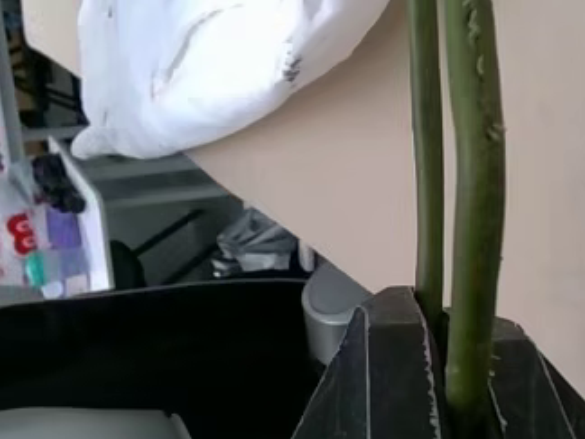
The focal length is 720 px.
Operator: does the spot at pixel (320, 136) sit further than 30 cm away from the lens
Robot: nope
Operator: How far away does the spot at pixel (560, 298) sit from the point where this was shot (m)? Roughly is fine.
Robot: 0.13 m
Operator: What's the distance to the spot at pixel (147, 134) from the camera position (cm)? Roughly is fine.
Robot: 33 cm
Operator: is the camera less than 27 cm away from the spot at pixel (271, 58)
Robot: yep
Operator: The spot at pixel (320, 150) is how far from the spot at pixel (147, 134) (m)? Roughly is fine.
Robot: 0.14 m
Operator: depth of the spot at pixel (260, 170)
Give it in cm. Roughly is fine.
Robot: 26 cm
